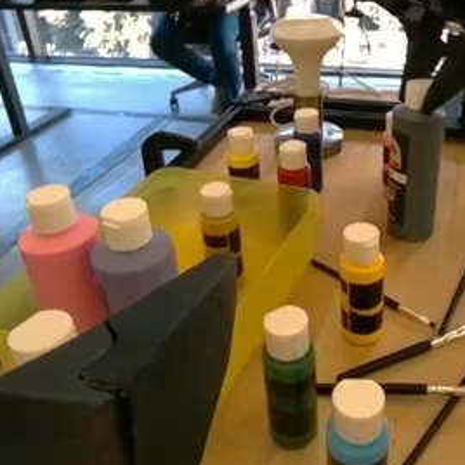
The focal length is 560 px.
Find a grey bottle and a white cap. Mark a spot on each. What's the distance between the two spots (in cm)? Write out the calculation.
Grey bottle: pixel (417, 129), depth ≈ 51.9 cm
White cap: pixel (360, 394), depth ≈ 28.7 cm
Gap in the image plane ≈ 17.4 cm
Depth gap = 51.9 − 28.7 = 23.2 cm
Straight-line distance = √(gap in the image plane² + depth gap²) = √(17.4² + 23.2²) = 29.0 cm
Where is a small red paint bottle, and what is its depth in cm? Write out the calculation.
Position in the image: (294, 172)
Edge pixels: (294, 141), (294, 184)
Apparent size = 184 − 141 = 43 px
Actual size ≈ 4.4 cm
Distance = focal length × actual size / apparent size = 560 × 4.4 / 43 = 57.3 cm
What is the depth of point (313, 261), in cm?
55.5
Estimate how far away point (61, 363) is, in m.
0.063
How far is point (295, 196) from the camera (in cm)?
55.3
